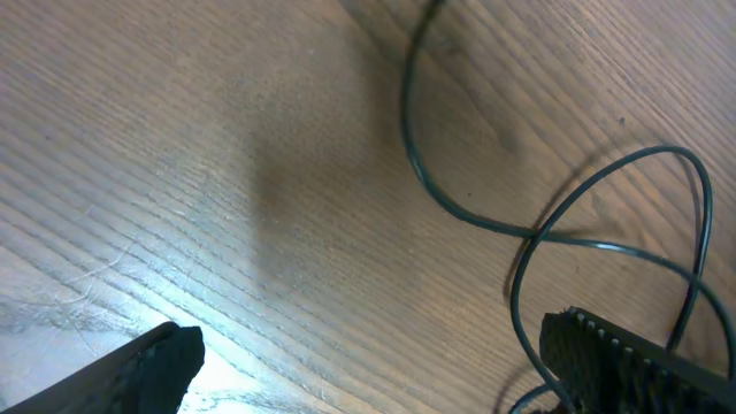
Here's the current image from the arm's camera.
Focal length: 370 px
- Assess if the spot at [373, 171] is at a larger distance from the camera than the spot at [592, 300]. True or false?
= False.
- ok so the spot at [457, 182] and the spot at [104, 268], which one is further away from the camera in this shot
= spot at [457, 182]
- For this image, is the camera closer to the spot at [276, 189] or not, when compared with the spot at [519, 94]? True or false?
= True.
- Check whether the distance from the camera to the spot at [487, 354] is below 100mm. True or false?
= False.
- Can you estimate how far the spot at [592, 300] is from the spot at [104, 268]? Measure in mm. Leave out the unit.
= 278
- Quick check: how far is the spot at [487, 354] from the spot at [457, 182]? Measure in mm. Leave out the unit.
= 104
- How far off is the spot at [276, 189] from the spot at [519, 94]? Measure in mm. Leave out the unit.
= 153
